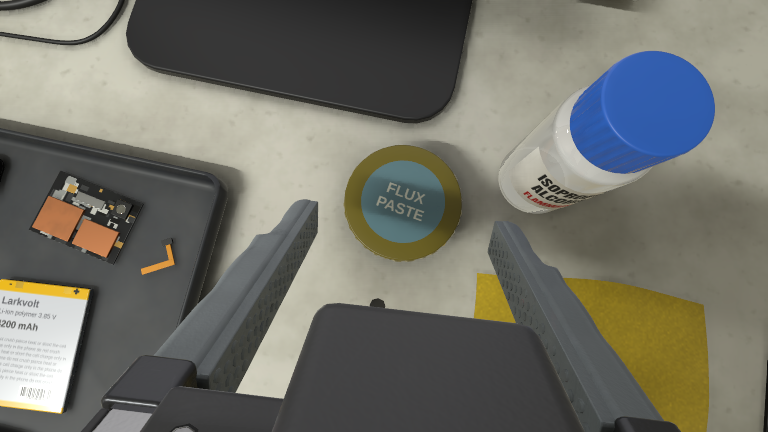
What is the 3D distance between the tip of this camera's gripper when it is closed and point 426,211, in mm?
47

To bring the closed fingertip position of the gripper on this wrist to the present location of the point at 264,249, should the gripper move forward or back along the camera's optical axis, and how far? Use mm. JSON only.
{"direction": "back", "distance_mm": 47}

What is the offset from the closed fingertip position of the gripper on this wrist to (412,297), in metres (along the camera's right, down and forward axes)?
(0.009, 0.049, 0.068)

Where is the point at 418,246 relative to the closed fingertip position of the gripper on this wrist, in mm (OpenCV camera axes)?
(11, 13, 41)

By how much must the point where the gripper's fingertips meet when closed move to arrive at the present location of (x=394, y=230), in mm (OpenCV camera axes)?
(-3, 4, 43)

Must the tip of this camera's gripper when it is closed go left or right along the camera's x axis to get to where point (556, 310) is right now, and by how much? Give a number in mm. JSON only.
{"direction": "right", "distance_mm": 41}

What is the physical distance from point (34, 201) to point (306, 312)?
0.202m

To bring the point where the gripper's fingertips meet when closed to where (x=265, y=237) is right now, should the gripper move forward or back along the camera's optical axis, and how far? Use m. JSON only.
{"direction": "back", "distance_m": 0.040}

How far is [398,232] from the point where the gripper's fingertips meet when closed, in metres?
0.043

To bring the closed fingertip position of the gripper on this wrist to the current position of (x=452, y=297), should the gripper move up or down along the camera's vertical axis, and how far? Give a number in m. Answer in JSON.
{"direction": "down", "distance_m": 0.049}

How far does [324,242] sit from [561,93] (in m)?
0.198

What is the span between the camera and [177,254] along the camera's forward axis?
0.239 m

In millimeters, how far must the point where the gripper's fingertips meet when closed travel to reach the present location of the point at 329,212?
90

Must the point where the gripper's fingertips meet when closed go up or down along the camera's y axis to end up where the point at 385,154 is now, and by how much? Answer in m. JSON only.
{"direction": "up", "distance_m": 0.042}

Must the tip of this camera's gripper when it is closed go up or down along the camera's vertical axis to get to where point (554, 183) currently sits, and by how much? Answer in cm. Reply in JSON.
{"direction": "up", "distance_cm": 2.1}

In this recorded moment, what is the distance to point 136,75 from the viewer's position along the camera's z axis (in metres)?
0.261

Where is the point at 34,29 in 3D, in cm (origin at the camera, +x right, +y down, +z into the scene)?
(-26.0, -13.9, 26.7)

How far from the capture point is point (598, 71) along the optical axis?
0.258m

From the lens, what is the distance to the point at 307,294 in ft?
0.777

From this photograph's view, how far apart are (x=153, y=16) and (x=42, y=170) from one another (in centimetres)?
13.3
